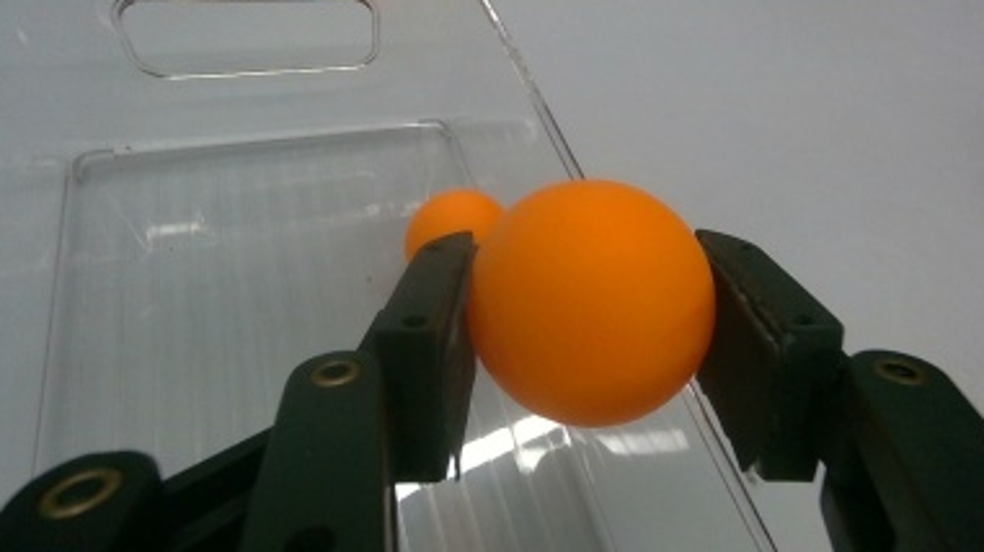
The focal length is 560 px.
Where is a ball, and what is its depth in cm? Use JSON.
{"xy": [590, 303], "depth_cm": 7.0}
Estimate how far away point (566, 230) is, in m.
0.07
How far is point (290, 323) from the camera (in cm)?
19.7
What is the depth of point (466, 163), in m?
0.26
